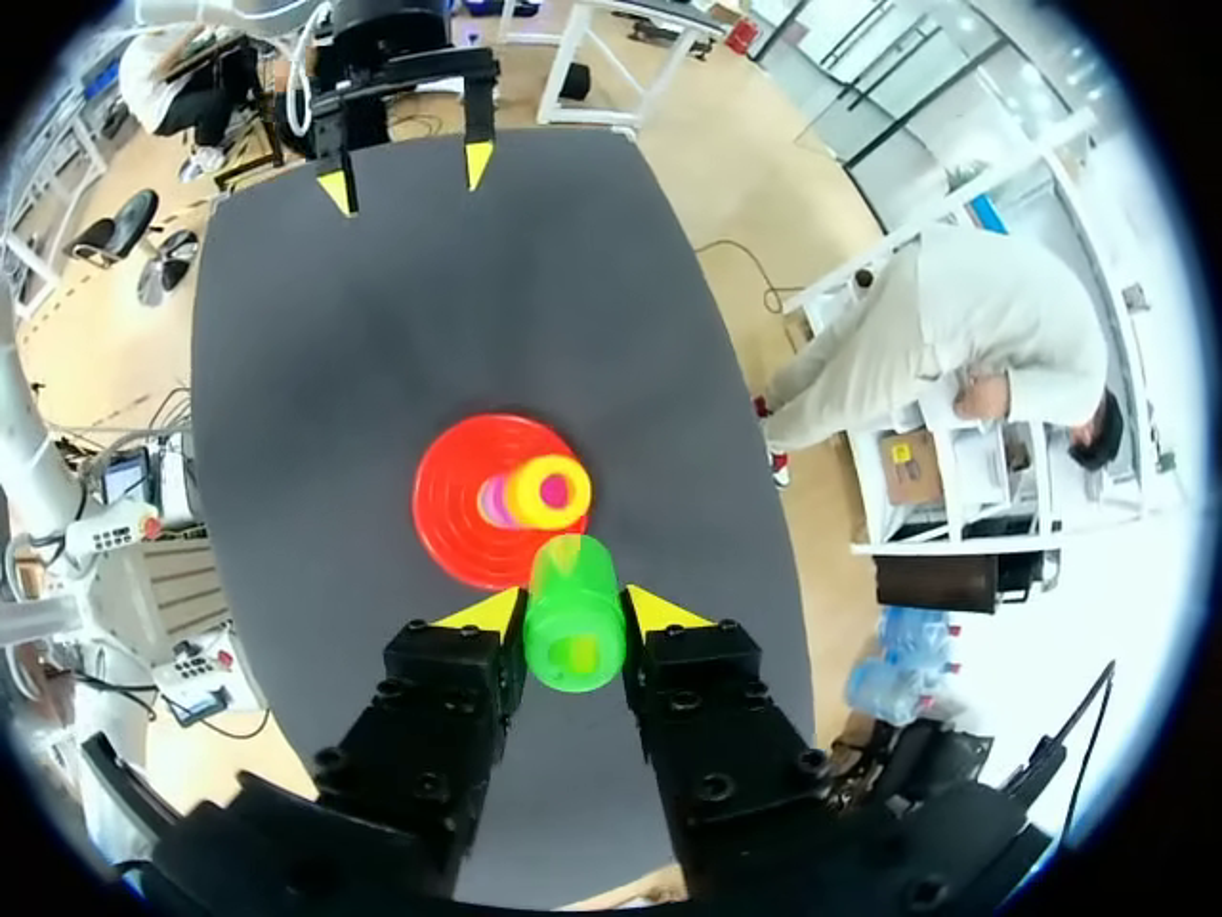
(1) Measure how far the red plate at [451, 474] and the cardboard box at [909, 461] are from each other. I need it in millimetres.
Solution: about 1644 mm
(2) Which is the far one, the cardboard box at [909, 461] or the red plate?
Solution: the cardboard box
